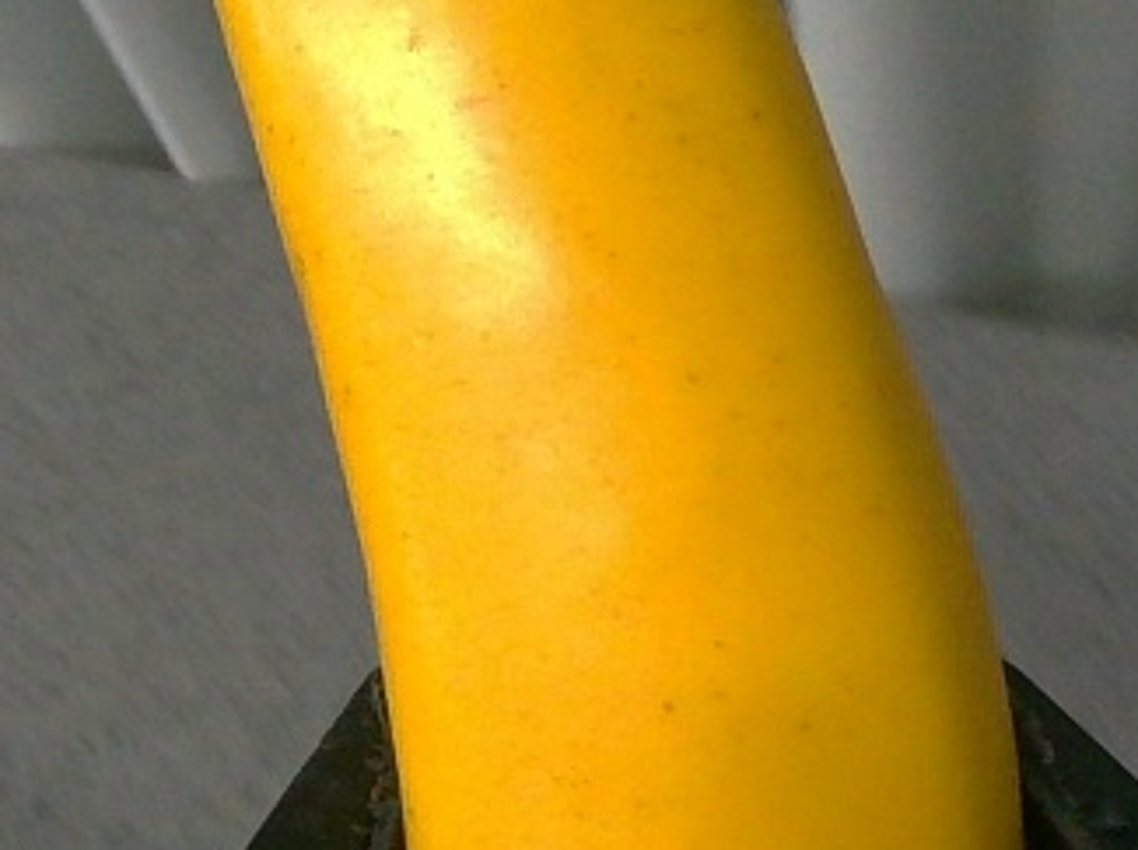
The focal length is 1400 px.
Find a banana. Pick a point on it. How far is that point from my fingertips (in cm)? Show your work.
Where the fingertips would meet: at (629, 693), depth ≈ 10.0 cm
Banana: at (593, 435), depth ≈ 7.1 cm
Ahead = object depth − fingertip depth = 7.1 − 10.0 = -2.9 cm
Right of the fingertips ≈ -0.4 cm
Down from the fingertips ≈ -2.0 cm
Distance = √(ahead² + right² + down²) = √((-2.9)² + (-0.4)² + (-2.0)²) = 3.5 cm
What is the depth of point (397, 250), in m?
0.077
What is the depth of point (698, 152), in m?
0.075
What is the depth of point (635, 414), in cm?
7.1
